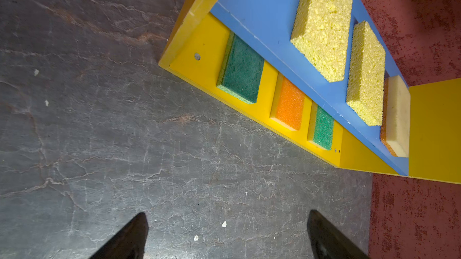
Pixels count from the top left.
In camera terms, does the TCP go up or down to point at the pale yellow sponge at x=323, y=18? Return JSON.
Answer:
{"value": "up"}
Does the pale yellow sponge at x=323, y=18 lie left or right of the jaws? Return JSON.
Answer:
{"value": "right"}
How far ahead, along the approach direction, is the pale yellow sponge at x=323, y=18 from the gripper fingers? In cm, please. Return JSON.
Answer:
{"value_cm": 13.5}
